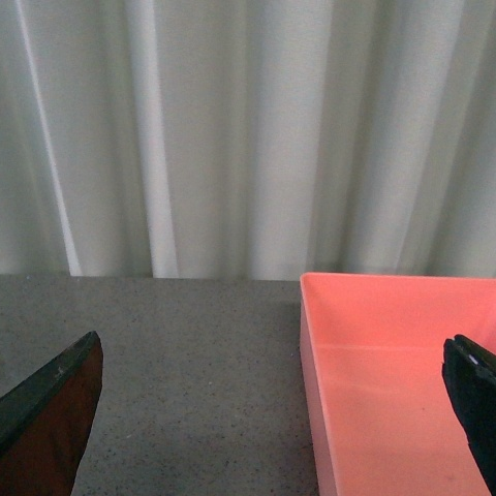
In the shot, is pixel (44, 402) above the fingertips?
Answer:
no
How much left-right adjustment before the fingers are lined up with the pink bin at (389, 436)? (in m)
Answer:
right: 0.149 m
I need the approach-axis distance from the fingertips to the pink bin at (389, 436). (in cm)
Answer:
18.7 cm
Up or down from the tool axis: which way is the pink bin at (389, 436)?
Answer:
down
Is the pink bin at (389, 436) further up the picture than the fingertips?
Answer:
no
